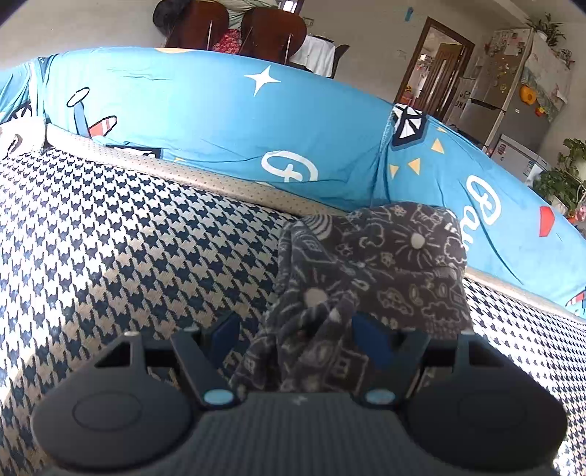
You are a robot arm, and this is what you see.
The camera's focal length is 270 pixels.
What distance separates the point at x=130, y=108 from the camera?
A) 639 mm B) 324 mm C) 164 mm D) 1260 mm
B) 324 mm

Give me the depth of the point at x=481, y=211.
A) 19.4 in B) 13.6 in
B) 13.6 in

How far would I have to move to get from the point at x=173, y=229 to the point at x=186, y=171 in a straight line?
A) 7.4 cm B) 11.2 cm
B) 11.2 cm

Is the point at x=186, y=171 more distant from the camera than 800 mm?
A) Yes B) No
B) No

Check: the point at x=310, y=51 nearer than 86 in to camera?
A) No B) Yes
B) Yes

